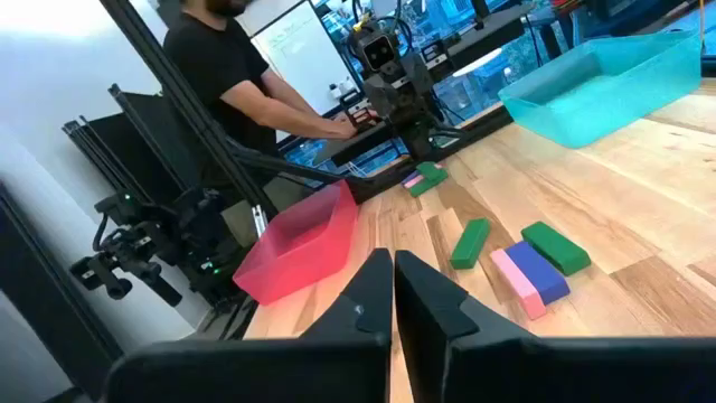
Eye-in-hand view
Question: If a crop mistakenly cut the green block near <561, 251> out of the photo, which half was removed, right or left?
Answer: Right

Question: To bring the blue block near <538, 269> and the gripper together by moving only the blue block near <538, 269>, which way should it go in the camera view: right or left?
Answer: Left

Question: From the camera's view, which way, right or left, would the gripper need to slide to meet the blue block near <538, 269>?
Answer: Right

